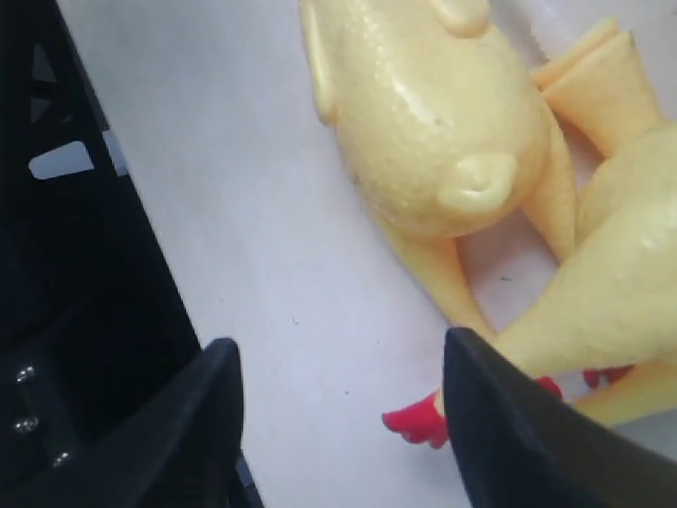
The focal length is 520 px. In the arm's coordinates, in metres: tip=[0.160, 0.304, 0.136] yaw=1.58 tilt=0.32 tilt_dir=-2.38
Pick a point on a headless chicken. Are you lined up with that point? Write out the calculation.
Headless chicken: at (422, 127)
Spot straight below the gripper: (397, 267)
Gap right in the picture ≈ 0.013 m
Gap up in the picture ≈ 0.062 m
Picture right, in the arm's axes = (cos(yaw), sin(yaw)) = (cos(1.58), sin(1.58)) = (-0.009, 1.000)
Picture up, in the arm's axes = (-sin(yaw), cos(yaw)) = (-1.000, -0.009)
Move = gap right × picture right + gap up × picture up = 0.013 × (-0.009, 1.000) + 0.062 × (-1.000, -0.009) = (-0.062, 0.012) m
Goal = tip + move = (0.160, 0.304) + (-0.062, 0.012) = (0.098, 0.316) m
Distance to move = √((-0.062)² + 0.012²) = 0.063 m
Lined up (within 0.02 m)? 0.063 ≥ 0.02, so no
